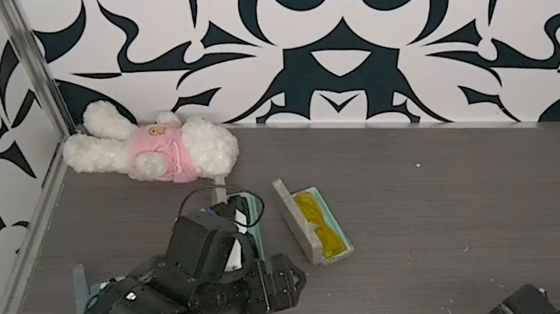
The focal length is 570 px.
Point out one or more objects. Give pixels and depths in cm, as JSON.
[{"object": "white plush toy pink outfit", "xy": [186, 149], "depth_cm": 107.1}]
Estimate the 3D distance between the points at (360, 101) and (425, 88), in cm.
13.9
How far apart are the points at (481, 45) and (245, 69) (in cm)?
47.1
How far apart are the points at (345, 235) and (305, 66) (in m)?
0.359
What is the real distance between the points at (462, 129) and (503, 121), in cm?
11.0
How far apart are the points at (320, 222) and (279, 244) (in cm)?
8.7
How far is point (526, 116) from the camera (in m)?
1.268
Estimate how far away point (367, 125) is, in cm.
127.8
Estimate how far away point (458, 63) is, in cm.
116.1
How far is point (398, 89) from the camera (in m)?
1.203
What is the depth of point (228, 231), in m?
0.589
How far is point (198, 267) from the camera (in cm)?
57.7
